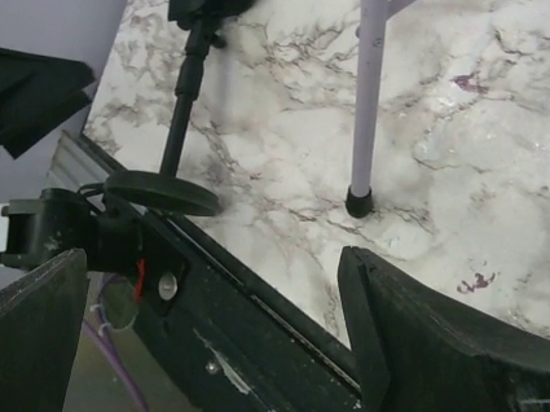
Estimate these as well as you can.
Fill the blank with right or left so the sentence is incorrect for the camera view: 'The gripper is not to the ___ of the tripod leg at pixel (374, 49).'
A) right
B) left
B
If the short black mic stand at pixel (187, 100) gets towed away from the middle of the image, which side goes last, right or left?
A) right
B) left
A
